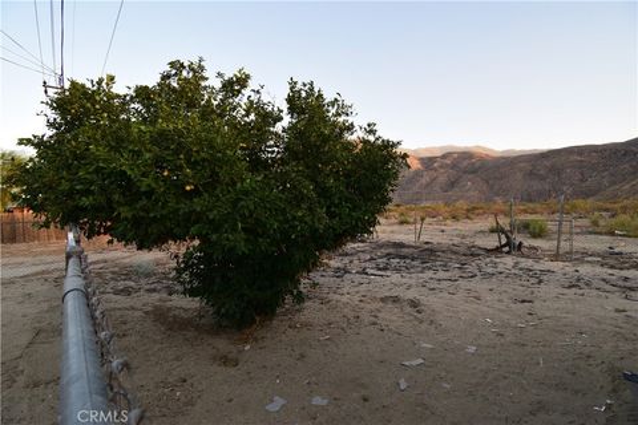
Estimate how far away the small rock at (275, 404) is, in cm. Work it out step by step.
Opposite edges: (282, 397), (269, 411)
True size ~ 20.7 cm
Size in the image = sqrt((282 - 269)**2 + (411 - 397)**2) = 19 px
Focal length ~ 510 px
Depth = focal length * true size / size in the image = 510 * 20.7 / 19 = 555.6 cm
